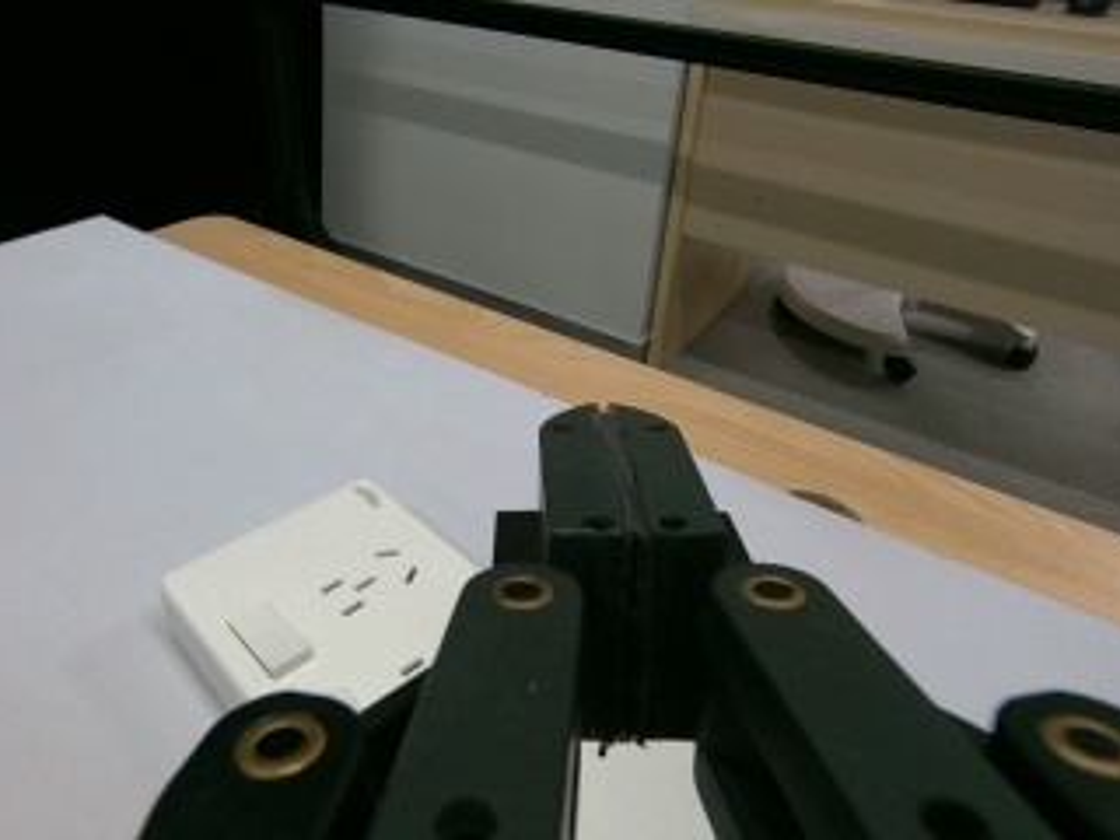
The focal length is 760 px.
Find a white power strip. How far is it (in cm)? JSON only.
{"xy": [309, 610], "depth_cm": 24.6}
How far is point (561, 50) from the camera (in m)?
1.379
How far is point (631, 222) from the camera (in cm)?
145.8
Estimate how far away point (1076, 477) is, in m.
1.408
